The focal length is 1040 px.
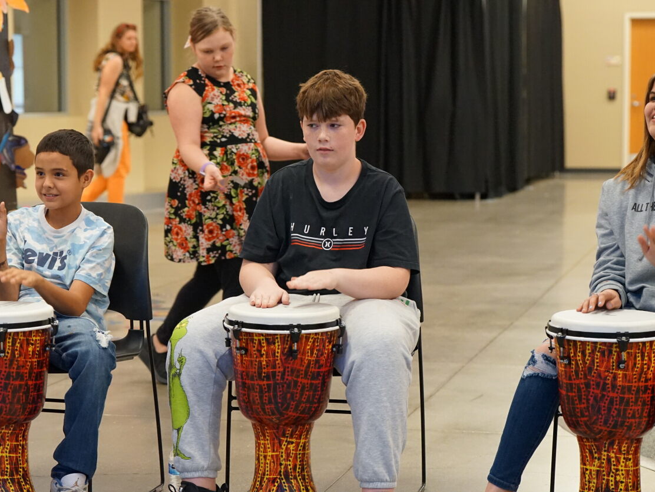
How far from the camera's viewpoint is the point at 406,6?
10.7 m

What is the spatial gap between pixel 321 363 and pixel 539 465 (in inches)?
39.8

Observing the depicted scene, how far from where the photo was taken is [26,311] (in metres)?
2.33

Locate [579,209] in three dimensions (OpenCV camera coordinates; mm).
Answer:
(2465, -355, 10106)

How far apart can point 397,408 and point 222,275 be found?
1.53 m

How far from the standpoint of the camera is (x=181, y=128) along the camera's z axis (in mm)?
3543

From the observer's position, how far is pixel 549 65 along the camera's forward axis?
13.9 metres

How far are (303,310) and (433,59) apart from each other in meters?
8.82

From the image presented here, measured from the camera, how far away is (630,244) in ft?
8.17

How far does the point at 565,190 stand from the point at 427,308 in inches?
298

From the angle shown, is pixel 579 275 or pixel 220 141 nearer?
pixel 220 141

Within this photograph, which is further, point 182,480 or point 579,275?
point 579,275

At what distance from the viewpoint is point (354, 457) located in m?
2.30

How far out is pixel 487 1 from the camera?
10.7 metres

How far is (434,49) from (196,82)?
7485 mm

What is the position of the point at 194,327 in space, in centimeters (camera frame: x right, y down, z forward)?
(-31, 19, 242)

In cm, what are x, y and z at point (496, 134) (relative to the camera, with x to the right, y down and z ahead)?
(186, -122, 1135)

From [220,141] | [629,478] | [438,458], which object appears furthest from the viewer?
[220,141]

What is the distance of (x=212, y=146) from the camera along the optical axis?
11.8ft

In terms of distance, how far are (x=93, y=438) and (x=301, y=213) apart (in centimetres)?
74

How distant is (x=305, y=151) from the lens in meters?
3.40

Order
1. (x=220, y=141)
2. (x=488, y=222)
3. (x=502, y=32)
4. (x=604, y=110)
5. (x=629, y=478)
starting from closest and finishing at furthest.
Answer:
(x=629, y=478)
(x=220, y=141)
(x=488, y=222)
(x=502, y=32)
(x=604, y=110)

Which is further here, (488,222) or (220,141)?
(488,222)
